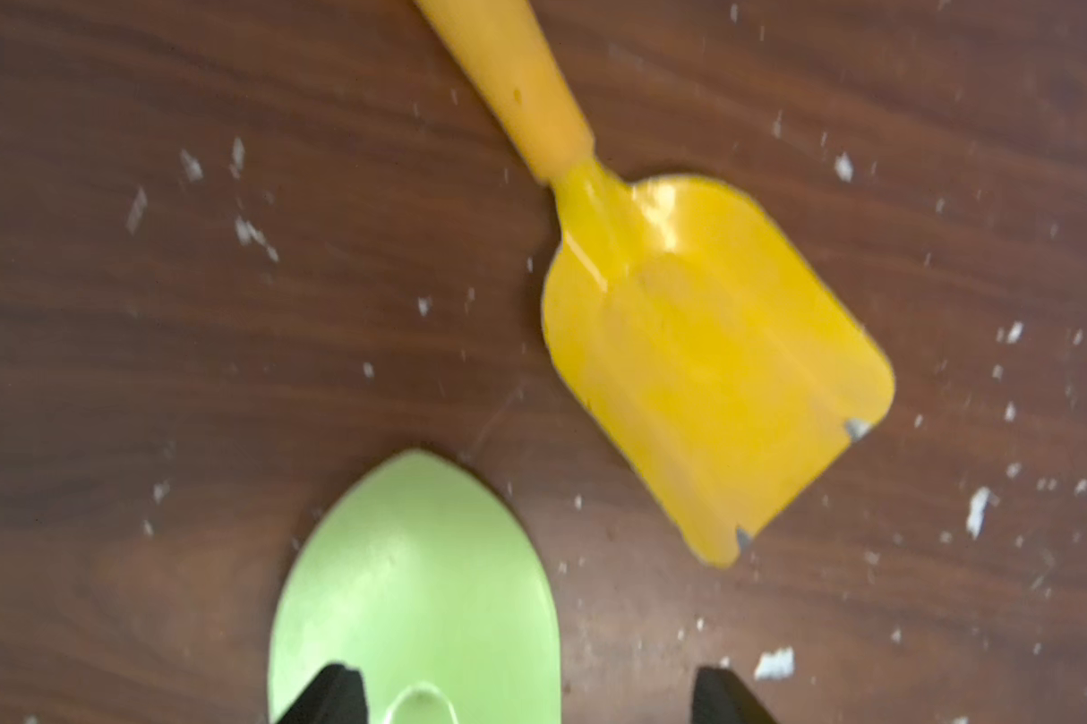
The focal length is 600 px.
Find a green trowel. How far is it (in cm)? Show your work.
Position in the image: (413, 620)
Endpoints: (270, 638), (560, 638)
Span in pixels = 560 - 270 = 290 px
True span ≈ 7.4 cm
Distance from the camera = focal length · true span / span in pixels = 600 · 7.4 / 290 = 15.3 cm
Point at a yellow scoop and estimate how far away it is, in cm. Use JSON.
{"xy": [701, 349], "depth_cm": 16.9}
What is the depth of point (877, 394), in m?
0.165
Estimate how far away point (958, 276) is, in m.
0.197
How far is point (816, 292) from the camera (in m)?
0.167
